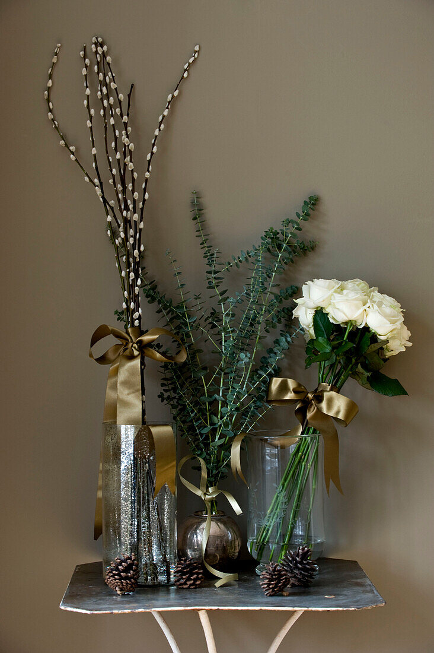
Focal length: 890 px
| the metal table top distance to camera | 1.29 m. |
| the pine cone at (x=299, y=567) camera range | 1.32 m. |
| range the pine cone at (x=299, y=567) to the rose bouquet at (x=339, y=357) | 0.33 m. |
